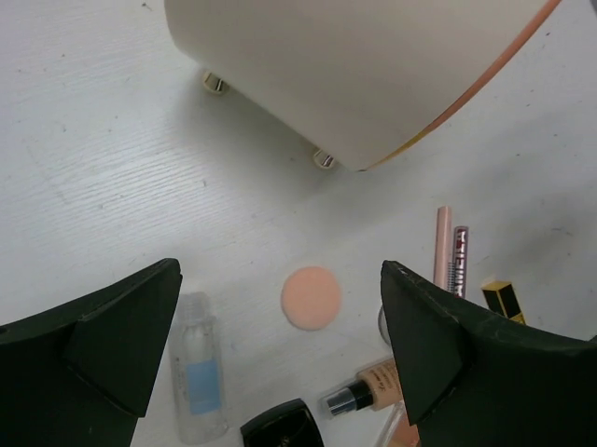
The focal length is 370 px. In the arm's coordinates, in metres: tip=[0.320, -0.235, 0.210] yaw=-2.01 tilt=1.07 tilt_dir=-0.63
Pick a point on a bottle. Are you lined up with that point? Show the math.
Bottle: pixel (193, 344)
Spot straight below the gripper: (220, 276)
Offset right in the image ≈ -0.023 m
Offset up in the image ≈ -0.054 m
Image right, in the arm's axes = (cos(yaw), sin(yaw)) = (cos(-2.01), sin(-2.01)) = (-0.425, -0.905)
Image up, in the arm's axes = (-sin(yaw), cos(yaw)) = (0.905, -0.425)
Move = offset right · image right + offset up · image up = -0.023 · (-0.425, -0.905) + (-0.054) · (0.905, -0.425) = (-0.039, 0.044) m
Target = tip + move = (0.320, -0.235) + (-0.039, 0.044) = (0.281, -0.191) m
Distance to move = √((-0.039)² + 0.044²) = 0.059 m
Lined up (within 0.02 m)? 0.059 ≥ 0.02, so no
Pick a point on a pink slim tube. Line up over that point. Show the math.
Pink slim tube: pixel (444, 213)
Spot straight below the gripper: (220, 276)
Offset right in the image ≈ 0.241 m
Offset up in the image ≈ 0.069 m
Image right, in the arm's axes = (cos(yaw), sin(yaw)) = (cos(-2.01), sin(-2.01)) = (-0.425, -0.905)
Image up, in the arm's axes = (-sin(yaw), cos(yaw)) = (0.905, -0.425)
Move = offset right · image right + offset up · image up = 0.241 · (-0.425, -0.905) + 0.069 · (0.905, -0.425) = (-0.040, -0.247) m
Target = tip + move = (0.320, -0.235) + (-0.040, -0.247) = (0.280, -0.482) m
Distance to move = √((-0.040)² + (-0.247)²) = 0.250 m
Lined up already (within 0.02 m)? 0.250 ≥ 0.02, so no
